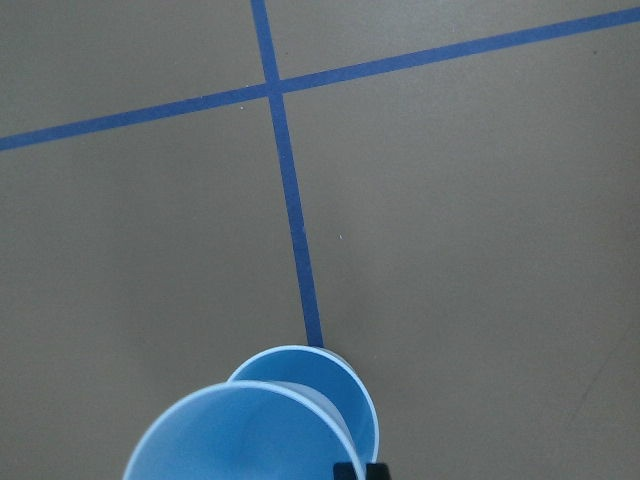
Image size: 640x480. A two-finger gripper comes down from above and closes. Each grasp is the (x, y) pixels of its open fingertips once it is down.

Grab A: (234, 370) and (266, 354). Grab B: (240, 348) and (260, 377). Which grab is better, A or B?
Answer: B

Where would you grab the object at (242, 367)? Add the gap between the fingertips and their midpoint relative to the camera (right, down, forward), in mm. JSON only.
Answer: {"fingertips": [[301, 369], [306, 328]], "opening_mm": 26, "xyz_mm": [-9, 70, 297]}

